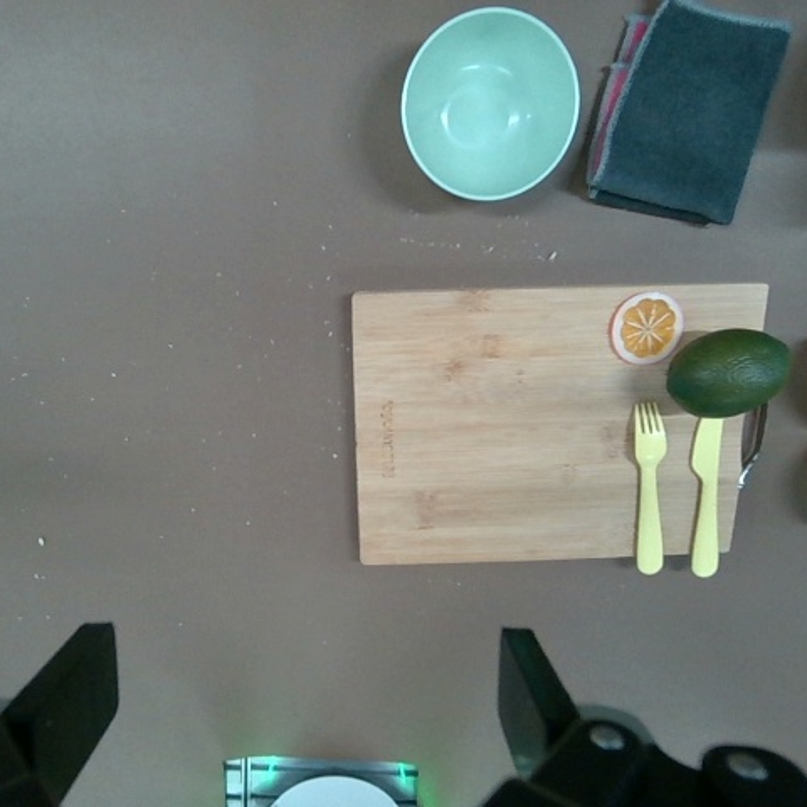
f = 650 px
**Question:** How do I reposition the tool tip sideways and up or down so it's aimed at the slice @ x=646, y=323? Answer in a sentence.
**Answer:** To center the slice @ x=646, y=323 on the tool axis, the gripper moves 24.2 cm right and 8.4 cm up.

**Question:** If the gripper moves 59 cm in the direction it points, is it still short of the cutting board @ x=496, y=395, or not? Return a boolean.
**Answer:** false

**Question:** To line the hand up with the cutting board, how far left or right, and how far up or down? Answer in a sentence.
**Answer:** The lateral and vertical move bringing the gripper in line with the cutting board is 12.8 cm right and 2.5 cm up.

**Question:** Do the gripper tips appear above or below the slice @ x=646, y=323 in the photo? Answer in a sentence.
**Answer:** In the photo, the gripper tips are below the slice @ x=646, y=323.

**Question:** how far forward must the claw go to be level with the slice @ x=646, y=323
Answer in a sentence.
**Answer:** The remaining forward travel before the fingers are even with the slice @ x=646, y=323 is 35.5 cm.

